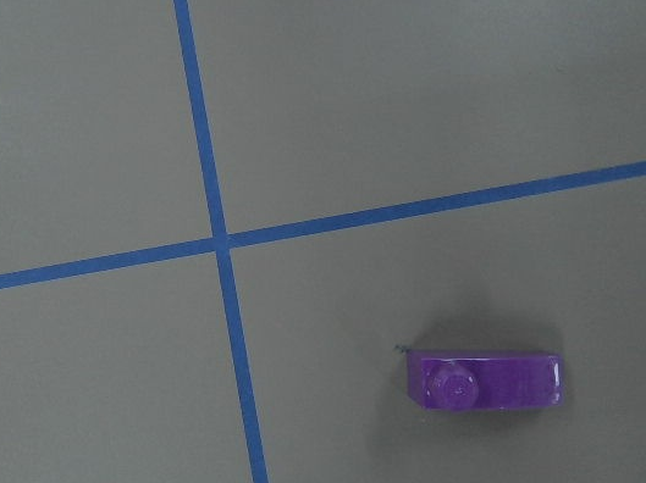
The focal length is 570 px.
Query: Quick question, how long is the purple block? In mm, please.
Result: It measures roughly 93mm.
Query: Determine the physical width of the purple block. In mm, please.
Result: Approximately 34mm.
